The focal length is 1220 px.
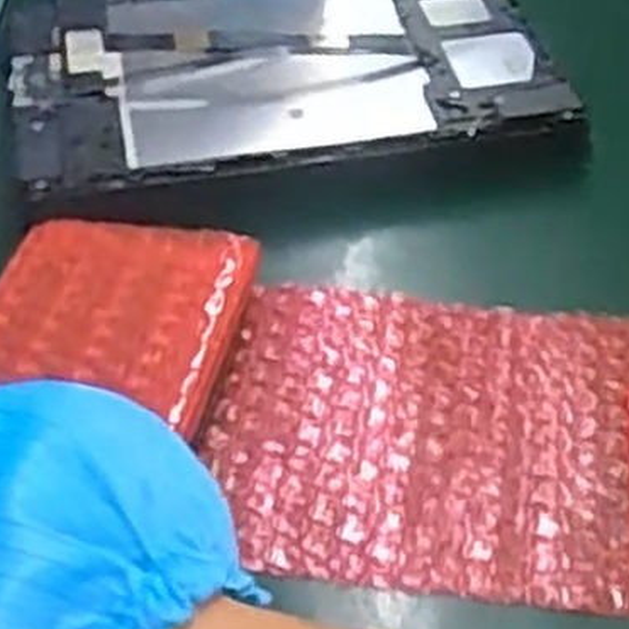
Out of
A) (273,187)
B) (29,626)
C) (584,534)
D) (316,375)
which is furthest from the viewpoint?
(273,187)

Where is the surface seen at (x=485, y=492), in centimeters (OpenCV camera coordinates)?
(5.6, 5.7, 40.6)

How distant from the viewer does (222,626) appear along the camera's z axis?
283 mm

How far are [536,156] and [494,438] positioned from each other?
0.459 feet

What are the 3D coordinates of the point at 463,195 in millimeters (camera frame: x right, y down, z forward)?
(63, -50, 512)

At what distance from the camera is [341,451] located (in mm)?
418

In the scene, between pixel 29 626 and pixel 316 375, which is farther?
pixel 316 375

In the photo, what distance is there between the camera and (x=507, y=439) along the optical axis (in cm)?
42.1

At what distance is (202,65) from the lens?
0.535 m

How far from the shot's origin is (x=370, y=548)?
1.297 feet

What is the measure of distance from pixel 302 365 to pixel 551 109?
6.44 inches

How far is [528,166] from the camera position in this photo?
1.661ft

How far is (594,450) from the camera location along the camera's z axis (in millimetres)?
414

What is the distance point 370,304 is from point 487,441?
7.2 cm

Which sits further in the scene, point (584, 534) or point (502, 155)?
point (502, 155)

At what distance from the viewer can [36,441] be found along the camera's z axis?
293mm

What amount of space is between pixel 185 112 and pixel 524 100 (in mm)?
149

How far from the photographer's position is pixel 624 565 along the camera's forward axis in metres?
0.387

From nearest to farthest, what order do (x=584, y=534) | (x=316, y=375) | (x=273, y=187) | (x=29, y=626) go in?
1. (x=29, y=626)
2. (x=584, y=534)
3. (x=316, y=375)
4. (x=273, y=187)

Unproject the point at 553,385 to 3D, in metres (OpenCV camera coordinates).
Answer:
(0.085, 0.025, 0.436)

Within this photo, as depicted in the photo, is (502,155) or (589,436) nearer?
(589,436)

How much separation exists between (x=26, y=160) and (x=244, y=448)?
0.157 m

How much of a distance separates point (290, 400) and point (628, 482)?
116mm
